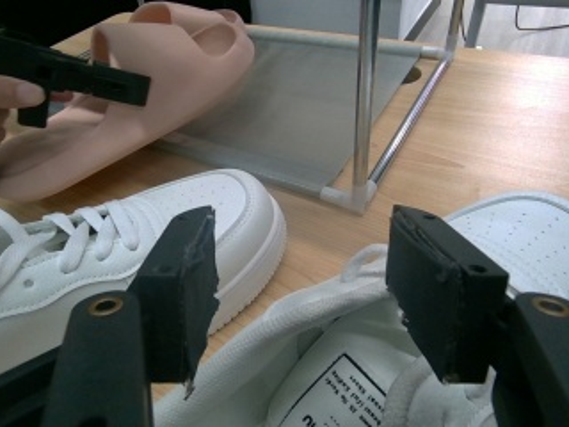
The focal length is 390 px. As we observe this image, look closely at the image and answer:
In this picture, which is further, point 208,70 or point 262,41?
point 262,41

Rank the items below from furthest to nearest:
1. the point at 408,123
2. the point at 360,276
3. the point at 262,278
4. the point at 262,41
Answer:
the point at 262,41 → the point at 408,123 → the point at 262,278 → the point at 360,276

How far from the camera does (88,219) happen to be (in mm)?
200

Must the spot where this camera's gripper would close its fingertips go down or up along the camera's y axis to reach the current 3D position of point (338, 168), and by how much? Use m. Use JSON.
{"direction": "up", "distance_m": 0.044}

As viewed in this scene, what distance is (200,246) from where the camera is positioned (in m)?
0.088

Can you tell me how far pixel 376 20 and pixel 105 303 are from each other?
18.7 cm

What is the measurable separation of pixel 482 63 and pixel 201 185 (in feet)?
1.154

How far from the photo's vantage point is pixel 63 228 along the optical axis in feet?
0.626

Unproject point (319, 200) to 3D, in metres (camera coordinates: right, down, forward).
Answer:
(0.027, -0.010, 0.303)

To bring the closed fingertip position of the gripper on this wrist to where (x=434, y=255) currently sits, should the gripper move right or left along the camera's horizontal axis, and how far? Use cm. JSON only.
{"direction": "right", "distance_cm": 2.6}

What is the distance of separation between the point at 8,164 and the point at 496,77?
458mm

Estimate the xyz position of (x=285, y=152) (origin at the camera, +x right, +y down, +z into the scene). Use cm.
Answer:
(0.1, -5.5, 34.6)

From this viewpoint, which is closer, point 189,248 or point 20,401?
point 20,401

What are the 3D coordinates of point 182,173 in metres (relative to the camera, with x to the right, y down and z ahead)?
(-0.092, -0.036, 0.345)

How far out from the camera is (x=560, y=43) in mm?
1688

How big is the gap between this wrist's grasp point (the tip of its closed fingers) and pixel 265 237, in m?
0.122

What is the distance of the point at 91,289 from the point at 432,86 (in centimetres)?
35.8

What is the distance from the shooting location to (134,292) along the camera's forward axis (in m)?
0.072

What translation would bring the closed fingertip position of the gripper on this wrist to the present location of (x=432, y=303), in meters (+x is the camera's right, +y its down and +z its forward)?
(0.026, 0.012, -0.033)

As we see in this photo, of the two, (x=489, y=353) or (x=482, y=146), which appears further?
(x=482, y=146)

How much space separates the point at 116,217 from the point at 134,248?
0.083ft

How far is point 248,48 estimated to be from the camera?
14.53 inches

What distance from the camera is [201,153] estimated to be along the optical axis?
35.4cm

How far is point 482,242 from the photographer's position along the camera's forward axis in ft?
0.584

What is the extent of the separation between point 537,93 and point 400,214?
366 millimetres

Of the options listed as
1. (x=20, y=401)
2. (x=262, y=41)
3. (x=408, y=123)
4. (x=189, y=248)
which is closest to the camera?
(x=20, y=401)

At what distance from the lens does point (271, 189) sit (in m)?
0.317
